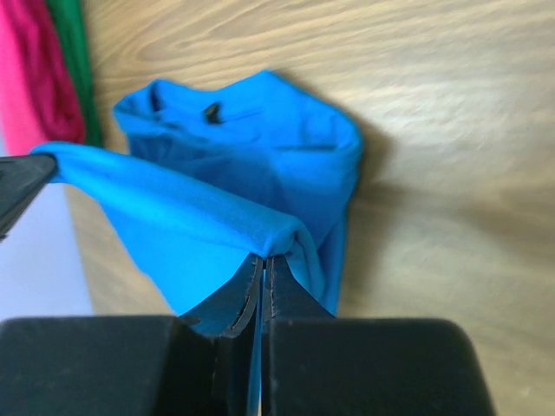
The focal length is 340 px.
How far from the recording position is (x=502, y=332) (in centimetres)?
15.8

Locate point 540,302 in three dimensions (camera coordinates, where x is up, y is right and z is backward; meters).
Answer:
(-0.039, 0.112, -0.144)

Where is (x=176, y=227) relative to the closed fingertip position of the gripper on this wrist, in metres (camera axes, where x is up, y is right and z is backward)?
(0.011, -0.047, -0.025)

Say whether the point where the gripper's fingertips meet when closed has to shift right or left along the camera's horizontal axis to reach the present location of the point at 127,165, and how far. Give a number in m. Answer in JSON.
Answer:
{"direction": "left", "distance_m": 0.087}

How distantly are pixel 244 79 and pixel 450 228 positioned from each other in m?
0.150

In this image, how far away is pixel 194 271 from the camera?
268 mm

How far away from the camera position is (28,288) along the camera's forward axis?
63.4cm

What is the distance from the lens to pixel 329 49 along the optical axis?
185 mm

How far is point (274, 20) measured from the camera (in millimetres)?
206

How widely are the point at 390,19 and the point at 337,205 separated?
0.305 ft

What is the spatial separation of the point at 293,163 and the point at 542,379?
15.4 cm

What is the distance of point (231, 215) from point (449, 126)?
106mm

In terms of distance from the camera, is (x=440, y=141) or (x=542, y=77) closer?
(x=542, y=77)

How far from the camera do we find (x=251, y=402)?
7.4cm

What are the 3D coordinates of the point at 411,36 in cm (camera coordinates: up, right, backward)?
(7.9, 6.0, -15.5)

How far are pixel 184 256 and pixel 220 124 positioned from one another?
108mm

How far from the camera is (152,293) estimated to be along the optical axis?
1.467ft

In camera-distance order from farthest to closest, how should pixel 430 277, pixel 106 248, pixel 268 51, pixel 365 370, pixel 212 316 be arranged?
pixel 106 248 > pixel 268 51 > pixel 430 277 > pixel 212 316 > pixel 365 370

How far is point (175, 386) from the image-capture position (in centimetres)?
3.4

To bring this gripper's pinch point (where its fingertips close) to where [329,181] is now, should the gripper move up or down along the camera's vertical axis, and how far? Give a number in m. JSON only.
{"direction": "up", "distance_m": 0.034}

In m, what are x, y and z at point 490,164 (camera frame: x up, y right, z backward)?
(0.020, 0.090, -0.145)

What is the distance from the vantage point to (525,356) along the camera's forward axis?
0.154 metres

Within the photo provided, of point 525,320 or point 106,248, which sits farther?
point 106,248

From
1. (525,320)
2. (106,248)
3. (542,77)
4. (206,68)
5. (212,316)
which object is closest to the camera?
(212,316)

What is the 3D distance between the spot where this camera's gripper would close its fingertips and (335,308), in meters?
0.086

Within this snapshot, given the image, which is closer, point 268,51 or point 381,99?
point 381,99

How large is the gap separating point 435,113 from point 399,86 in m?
0.022
